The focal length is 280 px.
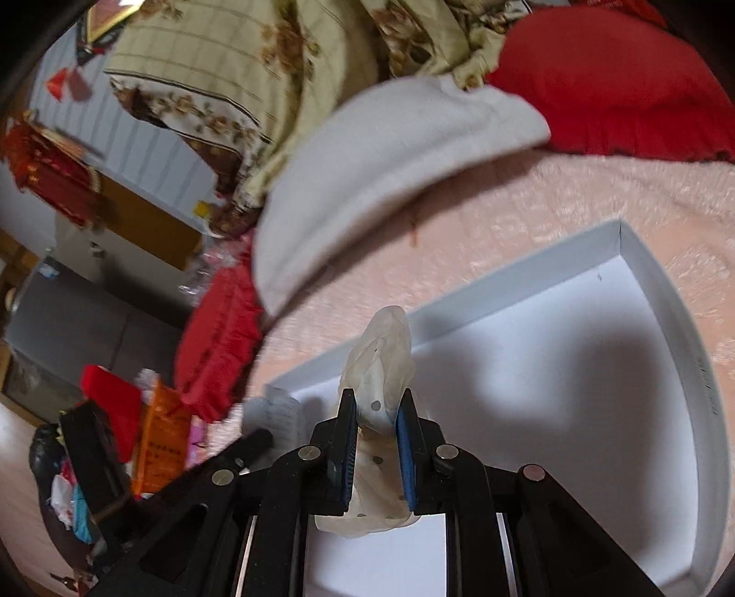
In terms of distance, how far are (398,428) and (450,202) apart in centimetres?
22.8

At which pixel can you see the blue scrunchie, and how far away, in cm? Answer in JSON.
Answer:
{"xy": [280, 410], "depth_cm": 23.5}

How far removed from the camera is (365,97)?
0.873ft

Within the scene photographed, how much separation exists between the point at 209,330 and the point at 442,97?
42.1 centimetres

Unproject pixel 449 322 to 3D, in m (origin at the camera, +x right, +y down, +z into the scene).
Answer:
(0.054, -0.002, 0.186)

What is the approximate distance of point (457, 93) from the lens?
0.631 feet

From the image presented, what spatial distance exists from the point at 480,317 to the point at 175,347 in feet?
5.09

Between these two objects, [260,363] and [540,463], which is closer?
[540,463]

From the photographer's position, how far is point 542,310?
15.0cm

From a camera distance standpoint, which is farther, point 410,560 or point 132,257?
point 132,257

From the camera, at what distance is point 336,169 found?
24.5 cm

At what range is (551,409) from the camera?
0.12m

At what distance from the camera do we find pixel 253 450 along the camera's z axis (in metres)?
0.18

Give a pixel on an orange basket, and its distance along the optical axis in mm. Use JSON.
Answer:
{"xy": [160, 436], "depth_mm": 482}

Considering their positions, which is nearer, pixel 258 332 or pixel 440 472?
pixel 440 472

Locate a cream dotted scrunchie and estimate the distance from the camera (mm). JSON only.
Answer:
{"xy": [381, 349], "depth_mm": 120}

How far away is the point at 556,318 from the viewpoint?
0.467ft

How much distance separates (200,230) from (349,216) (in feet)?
3.82

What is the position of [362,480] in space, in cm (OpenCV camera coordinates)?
(-0.4, 7.1, 11.6)

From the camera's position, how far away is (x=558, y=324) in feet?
0.46
